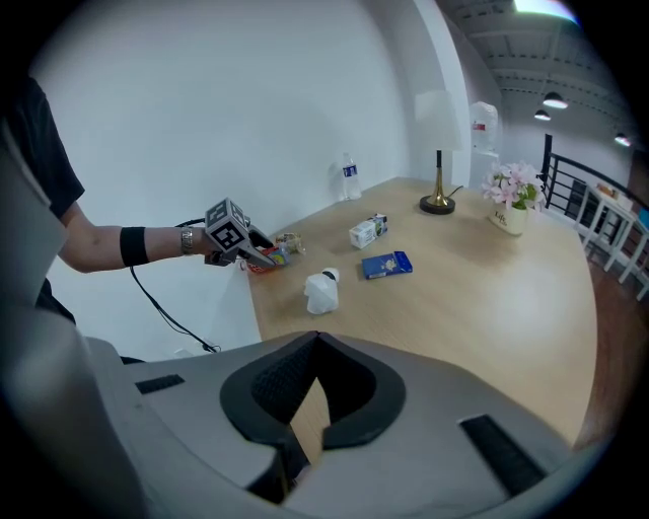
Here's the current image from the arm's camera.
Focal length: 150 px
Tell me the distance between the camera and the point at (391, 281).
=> 30.2 cm.
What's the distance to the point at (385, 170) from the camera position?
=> 81.3 cm.
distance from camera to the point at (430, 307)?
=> 23.0 cm.
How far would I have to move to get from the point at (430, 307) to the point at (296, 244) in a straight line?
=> 39.6 cm.
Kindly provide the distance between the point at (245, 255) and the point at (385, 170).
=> 90.9 cm.
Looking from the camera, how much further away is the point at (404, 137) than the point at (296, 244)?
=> 28.0 cm.
